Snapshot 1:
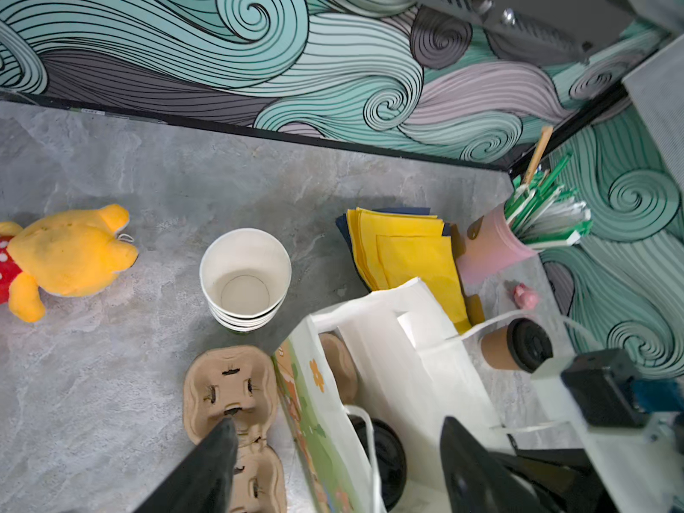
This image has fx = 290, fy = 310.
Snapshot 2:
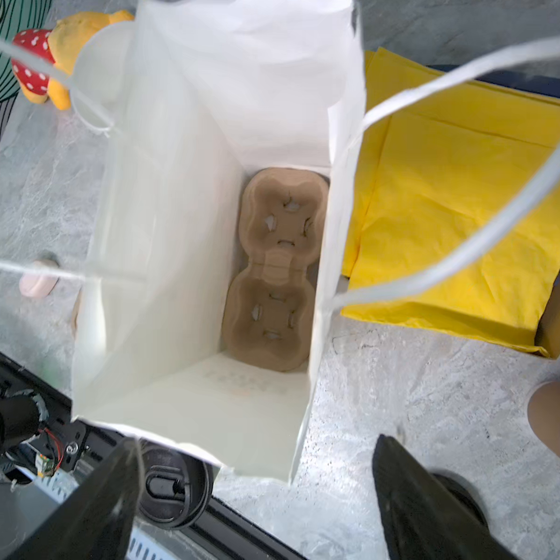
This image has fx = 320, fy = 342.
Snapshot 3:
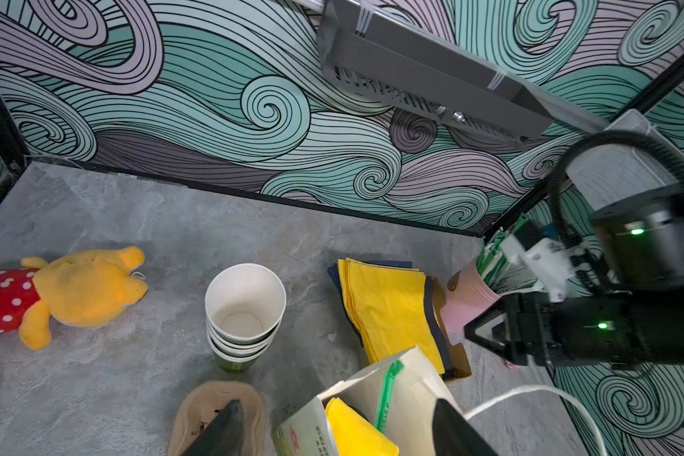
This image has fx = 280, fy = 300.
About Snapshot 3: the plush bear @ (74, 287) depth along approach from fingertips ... 248 mm.
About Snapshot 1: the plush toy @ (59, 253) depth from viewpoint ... 336 mm.
